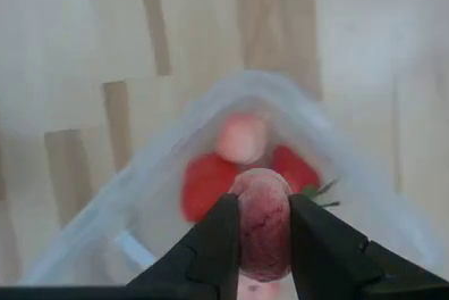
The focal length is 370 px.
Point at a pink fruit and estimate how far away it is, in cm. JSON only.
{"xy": [261, 235], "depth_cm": 9.4}
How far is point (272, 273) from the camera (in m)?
0.095
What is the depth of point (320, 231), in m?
0.078
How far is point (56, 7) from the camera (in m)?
0.222
